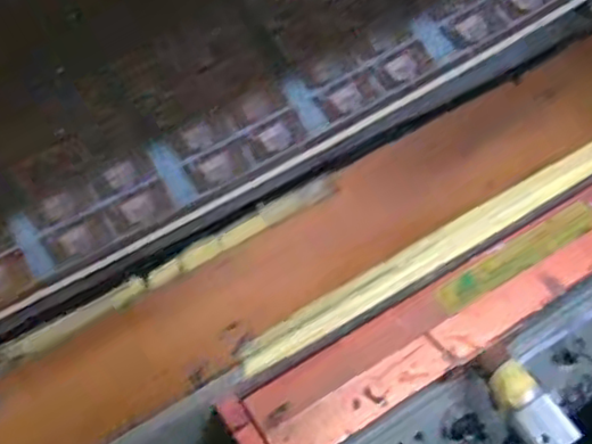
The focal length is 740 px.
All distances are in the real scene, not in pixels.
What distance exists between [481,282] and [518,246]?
35 mm

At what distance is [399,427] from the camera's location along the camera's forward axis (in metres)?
0.547

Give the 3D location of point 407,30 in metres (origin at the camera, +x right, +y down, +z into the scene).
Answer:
(0.065, -0.111, 0.433)

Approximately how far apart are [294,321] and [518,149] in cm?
22.2

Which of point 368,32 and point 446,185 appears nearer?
point 368,32

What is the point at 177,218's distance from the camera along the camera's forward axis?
1.367 feet

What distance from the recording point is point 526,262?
460 millimetres

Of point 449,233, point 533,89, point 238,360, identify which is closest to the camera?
point 238,360

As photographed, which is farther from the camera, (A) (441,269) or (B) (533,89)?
(B) (533,89)

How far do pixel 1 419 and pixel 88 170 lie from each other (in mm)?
142

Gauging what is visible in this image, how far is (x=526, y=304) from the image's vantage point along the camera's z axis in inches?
17.72

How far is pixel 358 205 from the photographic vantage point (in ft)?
1.766

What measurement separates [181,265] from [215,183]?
56 mm

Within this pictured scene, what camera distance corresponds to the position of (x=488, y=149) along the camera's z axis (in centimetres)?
52.9

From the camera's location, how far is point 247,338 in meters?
0.425

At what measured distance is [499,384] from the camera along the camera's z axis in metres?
0.505

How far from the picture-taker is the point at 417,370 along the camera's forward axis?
0.425m

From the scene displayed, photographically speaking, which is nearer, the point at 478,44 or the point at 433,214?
the point at 478,44

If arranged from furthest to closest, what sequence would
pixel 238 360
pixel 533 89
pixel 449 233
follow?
pixel 533 89, pixel 449 233, pixel 238 360

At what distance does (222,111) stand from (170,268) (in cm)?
9.6

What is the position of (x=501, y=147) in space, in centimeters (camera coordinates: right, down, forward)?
(14.8, -5.4, 52.7)

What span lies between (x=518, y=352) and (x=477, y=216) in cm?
19.0

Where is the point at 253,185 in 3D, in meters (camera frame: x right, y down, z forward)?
(-0.024, -0.021, 0.433)
